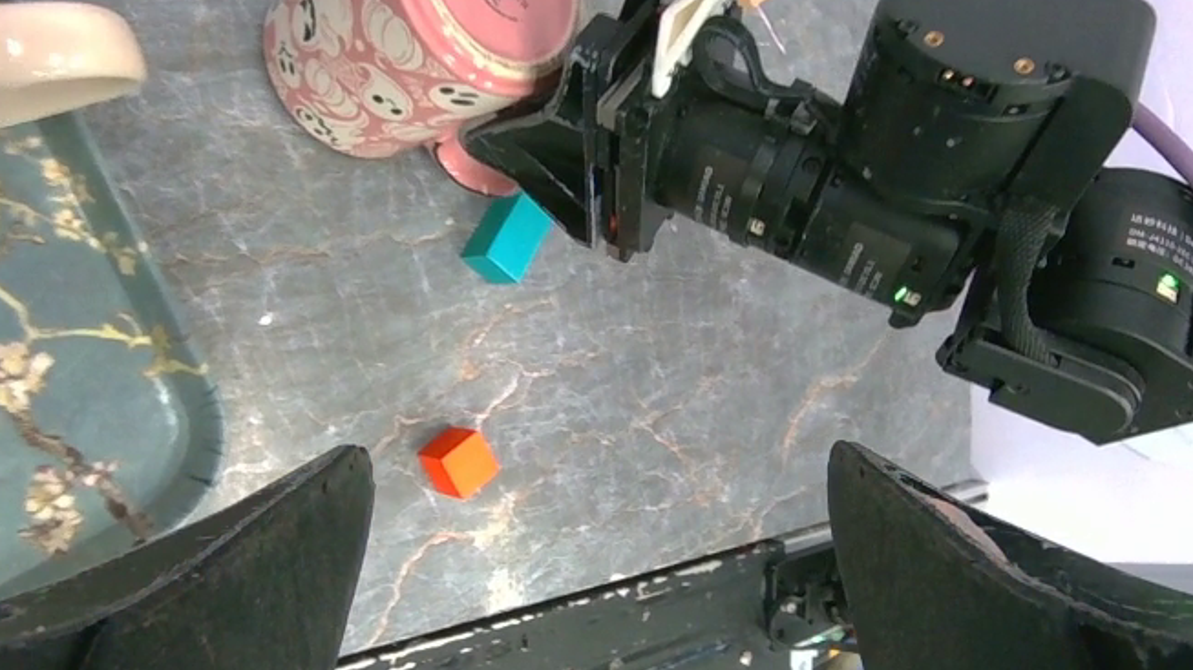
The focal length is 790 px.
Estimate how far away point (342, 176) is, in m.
0.367
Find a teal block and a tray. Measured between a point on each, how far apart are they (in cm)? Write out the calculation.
Teal block: at (516, 225), depth: about 40.5 cm
Tray: at (21, 415), depth: about 28.5 cm
Gap in the image plane: about 18.9 cm
Depth gap = 40.5 - 28.5 = 12.0 cm
Distance = sqrt(gap in the image plane^2 + depth gap^2) = sqrt(18.9^2 + 12.0^2) = 22.4 cm
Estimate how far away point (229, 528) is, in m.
0.100
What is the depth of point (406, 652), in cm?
39.8
